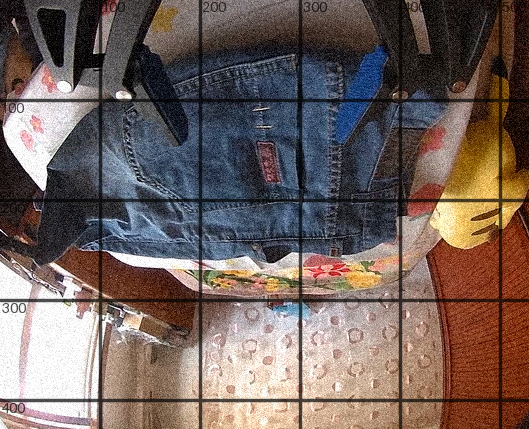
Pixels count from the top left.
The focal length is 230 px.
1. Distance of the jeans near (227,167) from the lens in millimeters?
194 mm
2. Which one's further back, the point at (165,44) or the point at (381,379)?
the point at (381,379)
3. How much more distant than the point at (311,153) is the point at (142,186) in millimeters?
40 mm
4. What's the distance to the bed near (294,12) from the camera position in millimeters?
107 mm
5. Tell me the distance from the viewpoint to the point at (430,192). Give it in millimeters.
234 mm
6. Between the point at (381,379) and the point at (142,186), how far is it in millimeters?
2053 mm
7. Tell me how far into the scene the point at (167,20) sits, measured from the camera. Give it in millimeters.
109 mm
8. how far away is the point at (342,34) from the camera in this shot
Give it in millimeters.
115 mm
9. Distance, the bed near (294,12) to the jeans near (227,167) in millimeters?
138 mm
